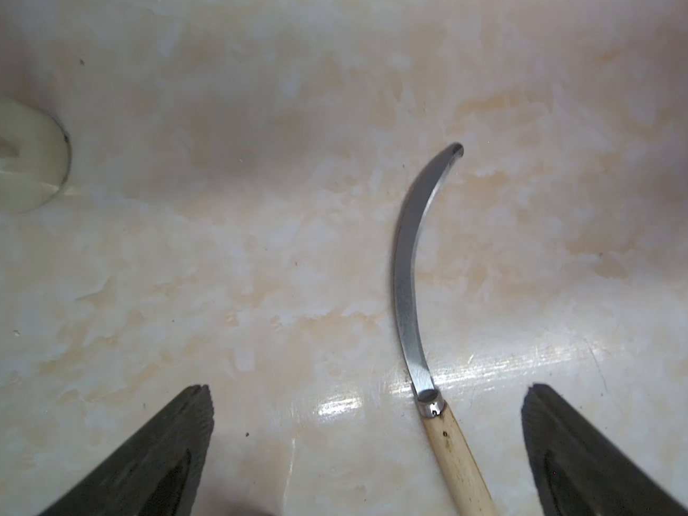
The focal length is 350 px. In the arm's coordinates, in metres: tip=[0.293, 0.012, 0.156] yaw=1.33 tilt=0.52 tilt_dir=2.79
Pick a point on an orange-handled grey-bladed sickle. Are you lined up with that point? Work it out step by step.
Orange-handled grey-bladed sickle: at (469, 492)
Going straight down, the gripper lands at: (349, 297)
Error right in the image ≈ 0.074 m
Error up in the image ≈ -0.110 m
Image right, in the arm's axes = (cos(yaw), sin(yaw)) = (cos(1.33), sin(1.33)) = (0.238, 0.971)
Image up, in the arm's axes = (-sin(yaw), cos(yaw)) = (-0.971, 0.238)
Move = error right × image right + error up × image up = 0.074 × (0.238, 0.971) + (-0.110) × (-0.971, 0.238) = (0.124, 0.046) m
New position = tip + move = (0.293, 0.012) + (0.124, 0.046) = (0.417, 0.058) m
Distance to move = √(0.124² + 0.046²) = 0.132 m
Lined up (within 0.02 m)? 0.132 ≥ 0.02, so no
